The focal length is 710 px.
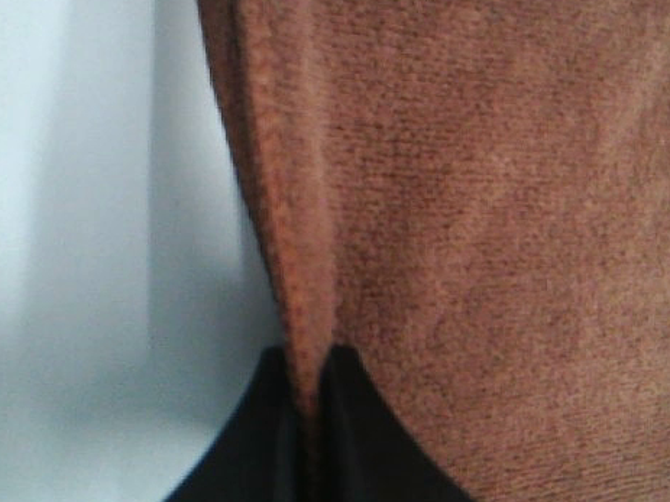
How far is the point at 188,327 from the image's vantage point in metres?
0.116

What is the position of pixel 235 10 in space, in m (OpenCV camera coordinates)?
(-0.015, -0.037, 0.107)

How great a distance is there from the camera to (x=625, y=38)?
150 mm

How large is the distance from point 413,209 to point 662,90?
0.221 feet

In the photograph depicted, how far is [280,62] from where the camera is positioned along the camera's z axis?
0.367ft

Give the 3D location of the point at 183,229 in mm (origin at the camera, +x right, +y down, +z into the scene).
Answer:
(-24, -3, 113)

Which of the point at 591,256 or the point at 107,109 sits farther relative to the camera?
the point at 591,256

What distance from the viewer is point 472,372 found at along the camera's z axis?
5.61 inches

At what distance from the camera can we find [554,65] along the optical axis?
142 mm

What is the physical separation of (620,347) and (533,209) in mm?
41

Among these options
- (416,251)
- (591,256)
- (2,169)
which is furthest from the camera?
(591,256)

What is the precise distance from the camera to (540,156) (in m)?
0.144

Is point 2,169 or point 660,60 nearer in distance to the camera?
point 2,169

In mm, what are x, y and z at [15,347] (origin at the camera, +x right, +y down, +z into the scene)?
(-46, 14, 103)

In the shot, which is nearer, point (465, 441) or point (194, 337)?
point (194, 337)

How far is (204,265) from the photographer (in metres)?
0.116

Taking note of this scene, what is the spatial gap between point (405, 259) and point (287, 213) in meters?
0.027

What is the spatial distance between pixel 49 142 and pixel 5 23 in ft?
0.056

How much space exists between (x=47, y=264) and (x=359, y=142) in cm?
5.5

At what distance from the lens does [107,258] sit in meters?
0.108

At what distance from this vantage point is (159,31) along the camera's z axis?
0.105 metres

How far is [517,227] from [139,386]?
7.8cm

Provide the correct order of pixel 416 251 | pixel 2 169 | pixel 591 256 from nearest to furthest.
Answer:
pixel 2 169
pixel 416 251
pixel 591 256
